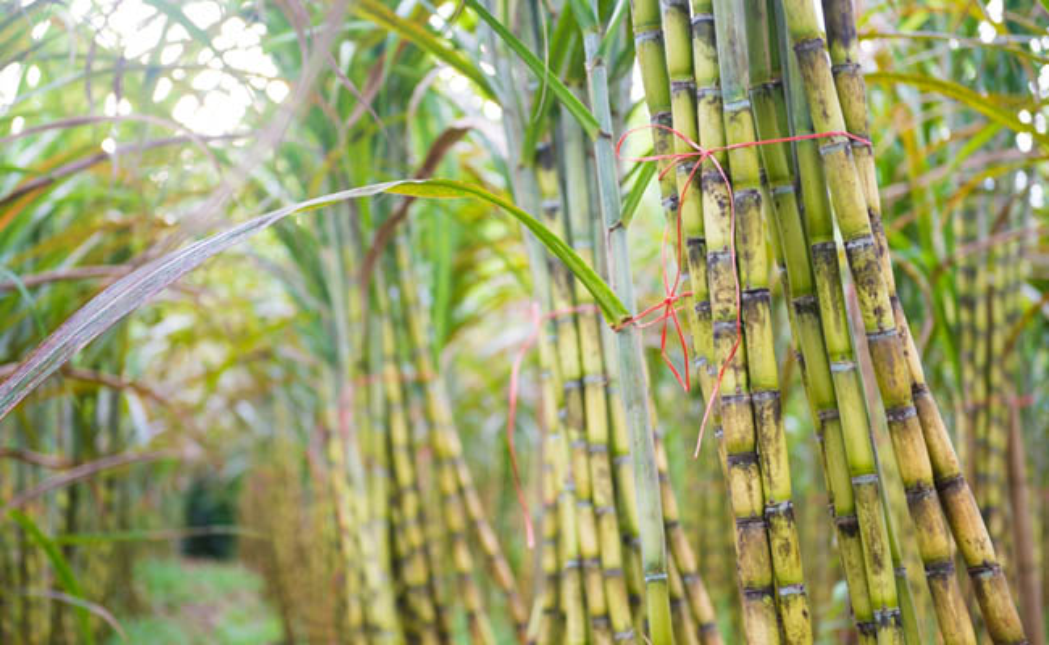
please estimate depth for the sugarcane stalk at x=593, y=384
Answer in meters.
Roughly 1.738 meters.

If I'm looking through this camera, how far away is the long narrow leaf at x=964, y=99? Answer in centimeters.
157.8 centimeters.

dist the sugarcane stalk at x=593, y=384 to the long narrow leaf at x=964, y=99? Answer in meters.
About 0.702 meters.

